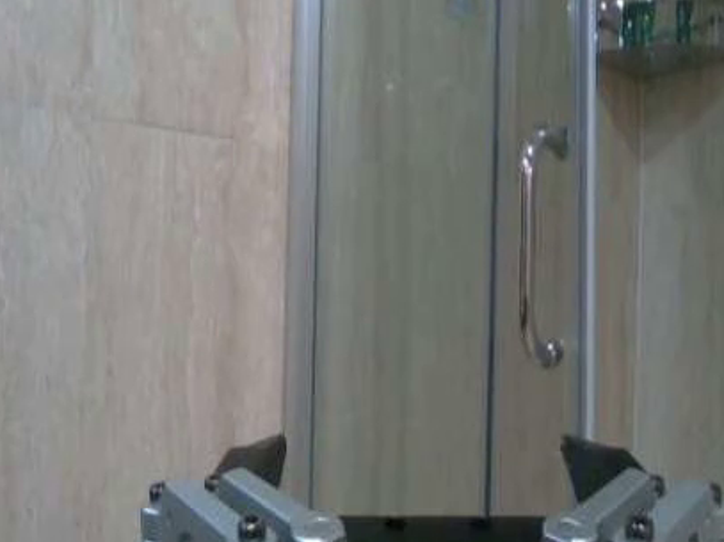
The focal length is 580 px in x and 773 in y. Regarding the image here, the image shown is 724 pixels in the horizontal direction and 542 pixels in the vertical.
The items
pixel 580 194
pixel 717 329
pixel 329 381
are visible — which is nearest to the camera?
pixel 580 194

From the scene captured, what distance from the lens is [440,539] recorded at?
0.453 ft

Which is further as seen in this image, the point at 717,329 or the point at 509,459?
the point at 717,329

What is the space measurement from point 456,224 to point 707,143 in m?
0.856

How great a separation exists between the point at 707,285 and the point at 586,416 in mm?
840

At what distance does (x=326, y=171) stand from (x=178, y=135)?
196 mm

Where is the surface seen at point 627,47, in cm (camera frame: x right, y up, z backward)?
(55.1, 35.0, -115.9)

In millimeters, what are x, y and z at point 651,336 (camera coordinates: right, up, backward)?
(637, -108, -1228)

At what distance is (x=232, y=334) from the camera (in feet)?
2.610

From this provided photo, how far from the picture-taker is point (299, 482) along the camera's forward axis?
81.2cm

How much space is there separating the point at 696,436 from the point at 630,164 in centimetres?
45.5

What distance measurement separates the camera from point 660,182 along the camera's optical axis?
122.5cm

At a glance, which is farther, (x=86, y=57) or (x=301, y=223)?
(x=301, y=223)

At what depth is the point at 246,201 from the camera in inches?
31.58

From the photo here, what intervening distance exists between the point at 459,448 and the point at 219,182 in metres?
0.424

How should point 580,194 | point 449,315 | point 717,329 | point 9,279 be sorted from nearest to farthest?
point 580,194 → point 449,315 → point 9,279 → point 717,329

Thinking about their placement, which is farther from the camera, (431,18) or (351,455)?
(351,455)

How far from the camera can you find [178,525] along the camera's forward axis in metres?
0.150

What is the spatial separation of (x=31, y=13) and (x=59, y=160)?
0.127 m

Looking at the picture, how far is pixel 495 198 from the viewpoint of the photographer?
521 millimetres

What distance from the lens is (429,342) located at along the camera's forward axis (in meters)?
0.604

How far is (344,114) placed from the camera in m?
0.799

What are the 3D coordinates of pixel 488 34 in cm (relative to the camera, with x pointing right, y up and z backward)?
(12.0, 16.8, -53.5)
